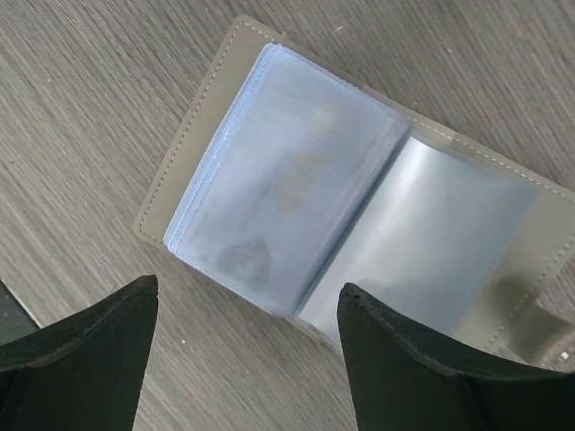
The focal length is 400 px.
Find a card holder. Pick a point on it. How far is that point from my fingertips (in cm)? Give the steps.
Where the fingertips would meet: at (245, 290), depth ≈ 14.9 cm
Card holder: at (292, 193), depth ≈ 16.1 cm
Forward = object depth - fingertip depth = 16.1 - 14.9 = 1.2 cm
Right of the fingertips ≈ 1.9 cm
Down from the fingertips ≈ -3.8 cm
Total distance = sqrt(forward^2 + right^2 + down^2) = sqrt(1.2^2 + 1.9^2 + (-3.8)^2) = 4.4 cm
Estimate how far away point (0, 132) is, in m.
0.179
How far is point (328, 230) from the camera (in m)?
0.162
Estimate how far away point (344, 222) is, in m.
0.161
